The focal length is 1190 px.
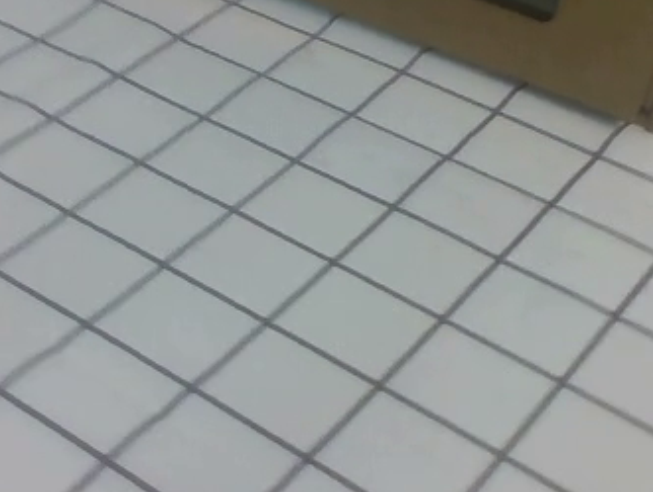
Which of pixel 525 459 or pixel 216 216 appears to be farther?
pixel 216 216

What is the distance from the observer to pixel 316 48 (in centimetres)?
54.3

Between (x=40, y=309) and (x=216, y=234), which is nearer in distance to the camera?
(x=40, y=309)

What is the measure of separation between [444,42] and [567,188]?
0.099 m

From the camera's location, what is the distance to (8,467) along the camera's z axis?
1.181ft

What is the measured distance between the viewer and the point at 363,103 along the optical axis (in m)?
0.512

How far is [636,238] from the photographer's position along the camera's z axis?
1.491 ft

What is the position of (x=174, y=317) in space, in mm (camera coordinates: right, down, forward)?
(-53, 25, 411)

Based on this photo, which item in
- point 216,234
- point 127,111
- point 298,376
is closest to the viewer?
point 298,376

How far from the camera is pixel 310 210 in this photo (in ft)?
1.502

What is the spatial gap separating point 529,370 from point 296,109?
0.166 m

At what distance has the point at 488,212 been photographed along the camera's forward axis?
46.1 centimetres

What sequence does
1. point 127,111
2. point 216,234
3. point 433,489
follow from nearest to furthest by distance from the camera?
1. point 433,489
2. point 216,234
3. point 127,111

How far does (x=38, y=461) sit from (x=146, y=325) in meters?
0.066

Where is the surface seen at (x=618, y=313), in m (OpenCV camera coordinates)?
(0.103, 0.024, 0.424)

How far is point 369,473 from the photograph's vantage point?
1.198 ft

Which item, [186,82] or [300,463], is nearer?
[300,463]

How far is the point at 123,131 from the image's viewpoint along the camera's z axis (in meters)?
0.491

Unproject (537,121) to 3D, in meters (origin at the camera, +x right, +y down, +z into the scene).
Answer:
(0.089, -0.052, 0.507)

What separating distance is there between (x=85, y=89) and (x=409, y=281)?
6.89 inches

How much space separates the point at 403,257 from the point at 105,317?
111 millimetres

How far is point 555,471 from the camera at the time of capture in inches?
14.56

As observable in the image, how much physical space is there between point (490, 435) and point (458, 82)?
0.198m
